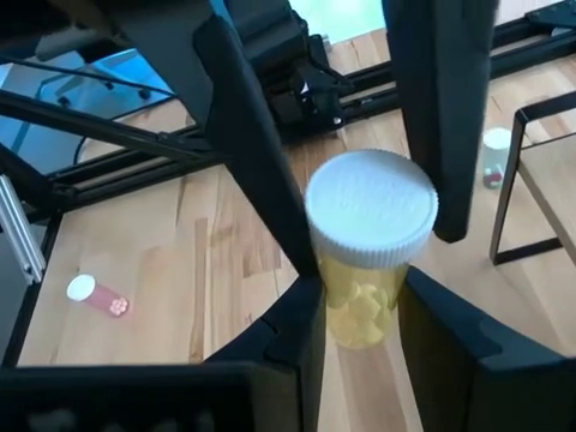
From the lens, point (288, 57) is about 43.1 cm away.
Going straight from point (336, 177) to point (498, 347) covers 4.3 cm.
Point (336, 177) lies at roughly 8.0 cm from the camera.
Point (370, 127) sits deeper in the scene than point (321, 297), by 39.2 cm.
Point (345, 118) sits deeper in the scene than point (498, 347), by 42.6 cm.
The camera is separated from point (489, 358) by 5.6 cm.
